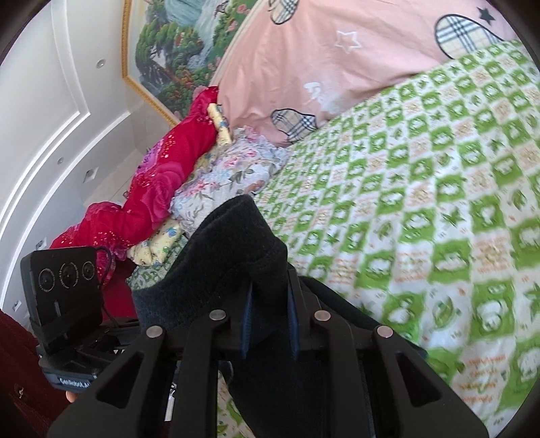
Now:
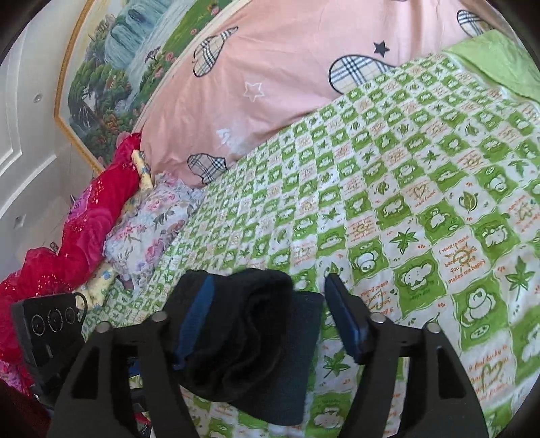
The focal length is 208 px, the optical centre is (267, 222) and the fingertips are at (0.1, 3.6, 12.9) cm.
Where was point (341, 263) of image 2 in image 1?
[459, 303]
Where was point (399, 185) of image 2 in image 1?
[537, 204]
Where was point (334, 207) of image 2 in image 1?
[457, 207]
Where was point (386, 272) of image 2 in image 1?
[508, 342]
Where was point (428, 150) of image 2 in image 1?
out of view
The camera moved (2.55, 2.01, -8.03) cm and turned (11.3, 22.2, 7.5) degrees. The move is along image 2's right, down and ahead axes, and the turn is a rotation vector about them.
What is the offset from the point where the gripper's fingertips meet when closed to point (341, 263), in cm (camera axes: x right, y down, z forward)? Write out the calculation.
Match in image 1: (459, 303)
Lens distortion: too large to triangulate
Depth by eye ~ 20.8 cm
Right of the camera ~ 7.8 cm
Down from the camera ~ 4.4 cm
Offset = (right, down, depth) - fingertips = (7.8, 4.4, 20.8) - (0.1, 3.6, 12.9) = (7.7, 0.8, 7.9) cm
Between the fingers? no
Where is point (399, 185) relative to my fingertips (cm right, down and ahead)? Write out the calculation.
Match in image 1: (537, 204)
Lens distortion: too large to triangulate
Depth by eye ~ 21.4 cm
Right of the camera ~ 16.0 cm
Down from the camera ~ -4.4 cm
Offset = (right, down, depth) - fingertips = (16.0, -4.4, 21.4) - (0.1, 3.6, 12.9) = (15.9, -8.0, 8.5) cm
Between the fingers? no
